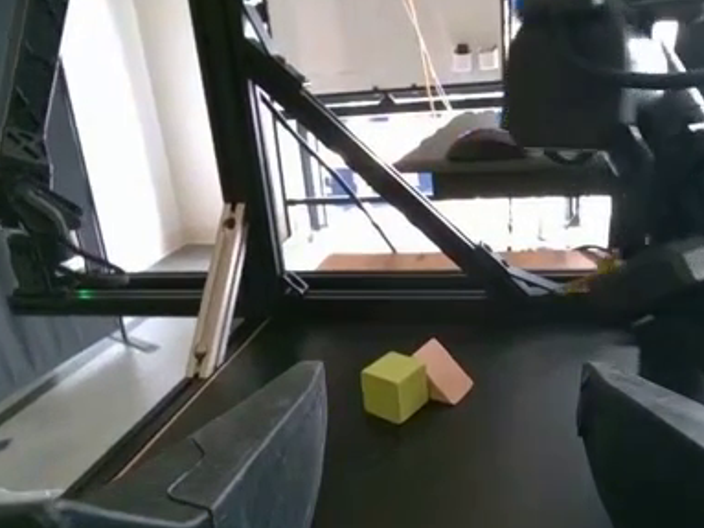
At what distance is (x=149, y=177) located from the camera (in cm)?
339.3

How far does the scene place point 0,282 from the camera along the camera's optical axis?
86.03 inches

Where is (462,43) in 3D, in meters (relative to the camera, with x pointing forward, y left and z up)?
(2.658, -0.498, 0.985)

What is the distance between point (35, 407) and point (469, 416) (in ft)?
7.111

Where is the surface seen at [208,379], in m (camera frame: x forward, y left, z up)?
(0.453, 0.106, -0.087)

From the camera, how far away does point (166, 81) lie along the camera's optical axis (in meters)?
3.404

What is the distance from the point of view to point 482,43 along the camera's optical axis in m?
2.632

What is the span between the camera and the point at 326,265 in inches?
26.20

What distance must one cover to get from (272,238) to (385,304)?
11.3cm

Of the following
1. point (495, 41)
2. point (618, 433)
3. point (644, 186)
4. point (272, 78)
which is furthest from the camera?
point (495, 41)

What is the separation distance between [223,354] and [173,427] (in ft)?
0.307

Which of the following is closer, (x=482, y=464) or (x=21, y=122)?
(x=482, y=464)

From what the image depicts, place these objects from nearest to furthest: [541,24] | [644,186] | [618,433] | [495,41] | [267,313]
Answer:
[618,433], [541,24], [644,186], [267,313], [495,41]

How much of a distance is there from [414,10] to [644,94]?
260.7cm

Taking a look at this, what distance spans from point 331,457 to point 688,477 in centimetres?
29.6

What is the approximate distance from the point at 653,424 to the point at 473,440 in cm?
28.2

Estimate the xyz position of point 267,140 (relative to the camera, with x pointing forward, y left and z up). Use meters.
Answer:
(0.512, 0.069, 0.103)

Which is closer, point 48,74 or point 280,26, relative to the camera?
point 48,74

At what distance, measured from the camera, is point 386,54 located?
2.780m

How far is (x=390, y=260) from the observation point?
0.659m

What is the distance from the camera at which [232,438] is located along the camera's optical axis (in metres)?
0.074

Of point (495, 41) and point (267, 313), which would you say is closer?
point (267, 313)

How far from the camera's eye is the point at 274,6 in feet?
9.473
